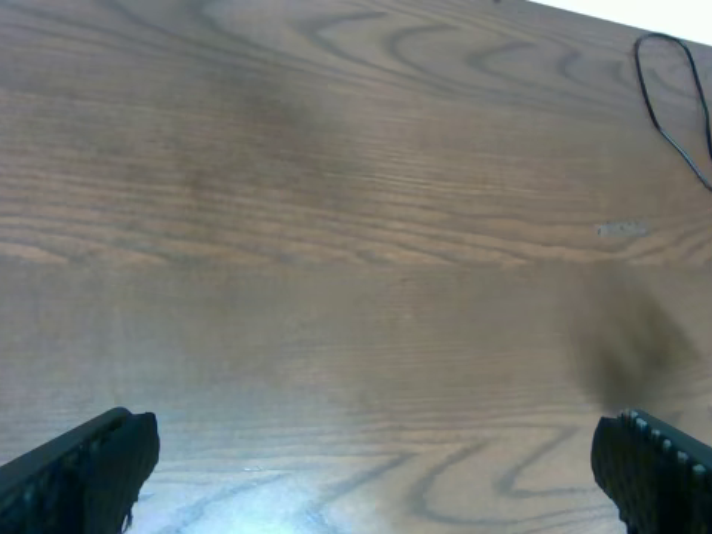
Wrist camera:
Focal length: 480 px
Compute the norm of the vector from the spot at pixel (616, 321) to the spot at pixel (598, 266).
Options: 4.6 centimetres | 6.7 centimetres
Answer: 6.7 centimetres
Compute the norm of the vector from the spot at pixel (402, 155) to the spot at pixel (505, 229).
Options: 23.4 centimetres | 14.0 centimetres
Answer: 14.0 centimetres
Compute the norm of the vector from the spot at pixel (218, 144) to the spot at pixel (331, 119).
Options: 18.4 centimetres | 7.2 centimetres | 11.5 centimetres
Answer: 11.5 centimetres
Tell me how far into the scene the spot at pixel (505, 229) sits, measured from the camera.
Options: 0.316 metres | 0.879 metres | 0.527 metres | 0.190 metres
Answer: 0.527 metres
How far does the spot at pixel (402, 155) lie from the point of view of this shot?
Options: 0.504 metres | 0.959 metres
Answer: 0.504 metres
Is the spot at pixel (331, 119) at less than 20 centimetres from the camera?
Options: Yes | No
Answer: No
